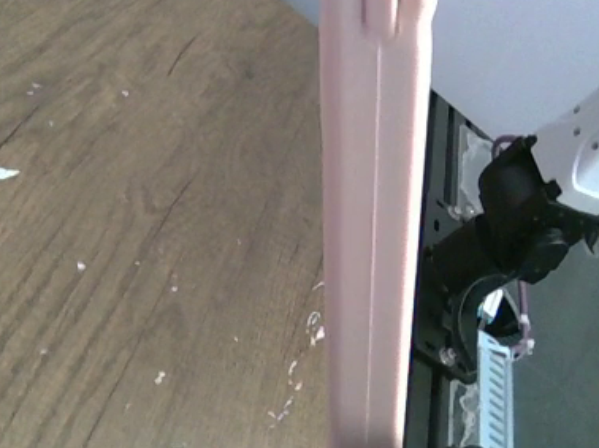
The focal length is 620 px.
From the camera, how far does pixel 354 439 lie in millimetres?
95

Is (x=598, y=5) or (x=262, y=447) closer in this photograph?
(x=262, y=447)

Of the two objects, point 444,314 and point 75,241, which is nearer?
point 75,241

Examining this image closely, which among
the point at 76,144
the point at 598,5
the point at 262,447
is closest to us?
the point at 262,447

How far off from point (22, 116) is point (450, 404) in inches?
14.30

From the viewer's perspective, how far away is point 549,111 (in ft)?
2.527

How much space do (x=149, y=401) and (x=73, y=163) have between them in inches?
6.24

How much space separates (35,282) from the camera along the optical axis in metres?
0.333

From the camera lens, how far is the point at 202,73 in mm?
523

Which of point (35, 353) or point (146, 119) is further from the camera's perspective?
point (146, 119)

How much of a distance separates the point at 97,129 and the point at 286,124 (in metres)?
0.183

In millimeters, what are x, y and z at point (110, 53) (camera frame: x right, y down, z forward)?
(-141, -127, 471)

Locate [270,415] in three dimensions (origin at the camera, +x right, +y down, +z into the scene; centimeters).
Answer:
(-1.8, 11.7, 37.2)

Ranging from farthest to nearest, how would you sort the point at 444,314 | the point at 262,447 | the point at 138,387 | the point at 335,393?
the point at 444,314, the point at 262,447, the point at 138,387, the point at 335,393

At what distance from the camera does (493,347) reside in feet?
1.791

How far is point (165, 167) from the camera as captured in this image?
1.437 feet

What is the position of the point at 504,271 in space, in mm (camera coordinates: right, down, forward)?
(161, 38, 482)

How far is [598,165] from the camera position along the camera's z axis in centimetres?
40.7

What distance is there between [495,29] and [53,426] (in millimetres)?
633

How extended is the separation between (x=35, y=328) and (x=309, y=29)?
18.51 inches

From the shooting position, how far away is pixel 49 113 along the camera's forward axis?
40.4cm

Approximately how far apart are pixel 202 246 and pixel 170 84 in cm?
14.8

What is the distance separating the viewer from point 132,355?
0.341 meters
